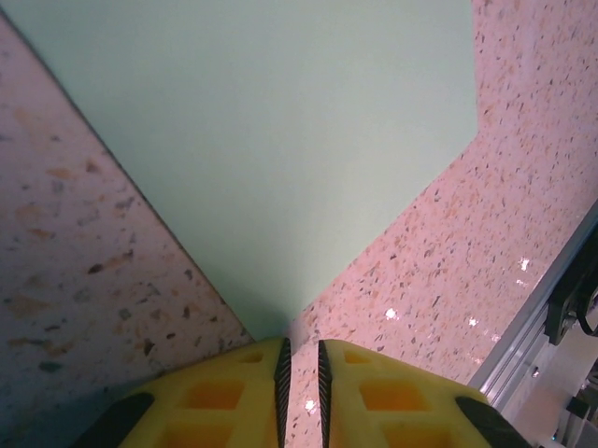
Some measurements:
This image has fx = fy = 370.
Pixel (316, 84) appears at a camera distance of 2.9 inches.
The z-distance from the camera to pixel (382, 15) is 3.1 inches.
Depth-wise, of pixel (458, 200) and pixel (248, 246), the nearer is pixel (248, 246).
